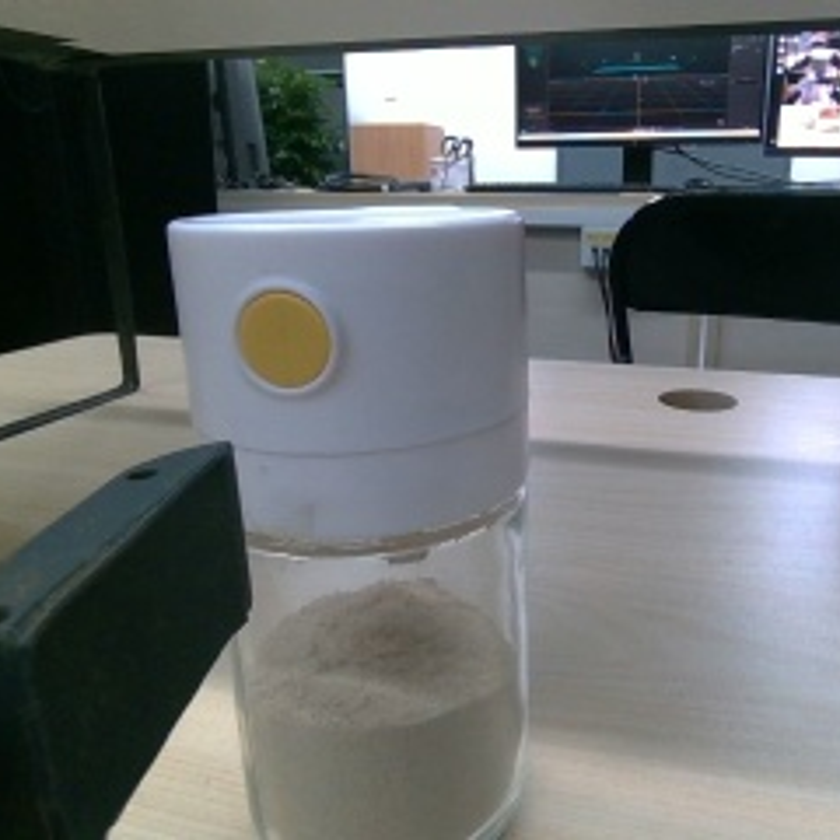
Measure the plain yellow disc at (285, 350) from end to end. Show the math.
True size ≈ 1.5 cm
Opposite edges: (285, 292), (285, 386)
Size in pixels = 386 − 292 = 94 px
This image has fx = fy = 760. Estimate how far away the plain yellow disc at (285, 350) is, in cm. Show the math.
Distance from the camera = focal length × true size ÷ size in pixels = 760 × 1.5 ÷ 94 = 12.1 cm
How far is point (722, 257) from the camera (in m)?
0.992
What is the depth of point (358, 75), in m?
4.237
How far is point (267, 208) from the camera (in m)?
1.730
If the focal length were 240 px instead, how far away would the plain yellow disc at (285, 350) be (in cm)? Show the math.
Distance from the camera = focal length × true size ÷ size in pixels = 240 × 1.5 ÷ 94 = 3.8 cm
